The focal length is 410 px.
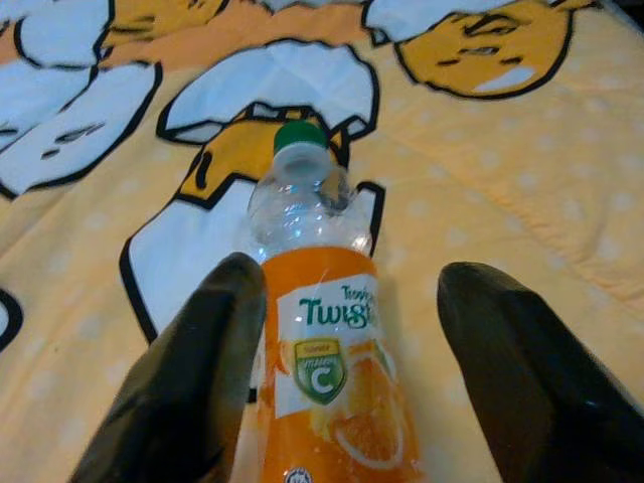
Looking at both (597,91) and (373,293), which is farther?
(597,91)

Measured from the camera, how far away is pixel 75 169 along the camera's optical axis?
0.233m

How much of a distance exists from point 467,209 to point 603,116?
0.109 metres

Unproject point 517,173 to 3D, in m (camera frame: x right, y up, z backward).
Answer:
(0.100, 0.033, -0.209)

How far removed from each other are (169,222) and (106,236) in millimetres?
32

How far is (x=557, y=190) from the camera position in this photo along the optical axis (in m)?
0.200

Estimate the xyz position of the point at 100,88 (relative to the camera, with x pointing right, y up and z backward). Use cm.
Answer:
(-15.7, 10.6, -28.7)

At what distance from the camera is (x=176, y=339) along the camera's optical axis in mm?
66

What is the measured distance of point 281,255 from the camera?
6.21 inches

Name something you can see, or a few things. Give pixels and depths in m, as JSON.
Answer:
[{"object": "orange bottle", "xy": [328, 351], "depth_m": 0.137}]

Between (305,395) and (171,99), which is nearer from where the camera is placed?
(305,395)

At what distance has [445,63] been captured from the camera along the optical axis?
0.270m

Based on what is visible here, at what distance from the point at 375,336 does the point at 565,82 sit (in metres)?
0.211

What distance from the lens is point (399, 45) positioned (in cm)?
28.8

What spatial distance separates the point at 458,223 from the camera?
0.633 feet

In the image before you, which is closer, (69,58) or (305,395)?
(305,395)

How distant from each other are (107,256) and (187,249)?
0.040m

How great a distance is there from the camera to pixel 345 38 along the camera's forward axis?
0.981ft
